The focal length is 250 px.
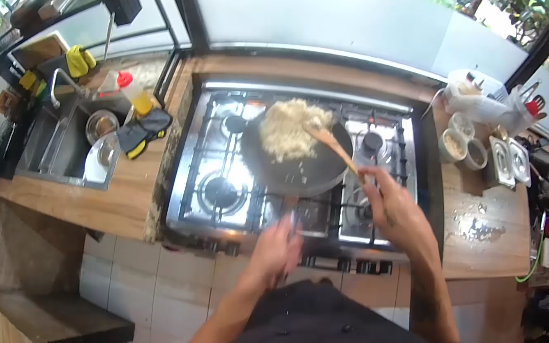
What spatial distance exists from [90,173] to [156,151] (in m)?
0.438

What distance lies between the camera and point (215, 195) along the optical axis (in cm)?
75.6

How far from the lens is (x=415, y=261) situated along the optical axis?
313 millimetres

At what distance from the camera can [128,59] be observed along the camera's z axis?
869 mm

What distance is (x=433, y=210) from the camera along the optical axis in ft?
2.332

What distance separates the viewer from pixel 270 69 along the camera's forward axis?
0.885 metres

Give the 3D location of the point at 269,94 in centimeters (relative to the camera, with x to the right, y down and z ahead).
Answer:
(-1.7, -27.9, 88.8)

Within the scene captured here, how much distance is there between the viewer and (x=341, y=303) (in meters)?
0.401

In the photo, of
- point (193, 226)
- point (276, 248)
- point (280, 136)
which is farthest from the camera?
point (193, 226)

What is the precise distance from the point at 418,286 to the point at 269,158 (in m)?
0.462

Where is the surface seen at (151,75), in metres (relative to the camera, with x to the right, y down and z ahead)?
(-0.486, -0.400, 0.882)

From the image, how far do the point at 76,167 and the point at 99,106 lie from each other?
0.292 meters

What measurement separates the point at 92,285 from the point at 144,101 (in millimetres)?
1582

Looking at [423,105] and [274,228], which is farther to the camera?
[423,105]

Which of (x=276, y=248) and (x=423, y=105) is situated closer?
(x=276, y=248)

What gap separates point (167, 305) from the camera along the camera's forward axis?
1379 mm

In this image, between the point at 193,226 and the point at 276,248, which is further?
the point at 193,226

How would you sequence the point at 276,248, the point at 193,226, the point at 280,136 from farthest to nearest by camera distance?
1. the point at 193,226
2. the point at 280,136
3. the point at 276,248

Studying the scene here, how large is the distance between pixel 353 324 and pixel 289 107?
1.784 feet

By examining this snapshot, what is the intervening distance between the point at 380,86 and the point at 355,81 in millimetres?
94

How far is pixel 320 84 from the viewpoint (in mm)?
874

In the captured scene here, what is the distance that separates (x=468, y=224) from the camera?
0.648 meters

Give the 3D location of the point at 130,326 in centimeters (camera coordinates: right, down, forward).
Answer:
(-96.7, 101.9, 125.5)
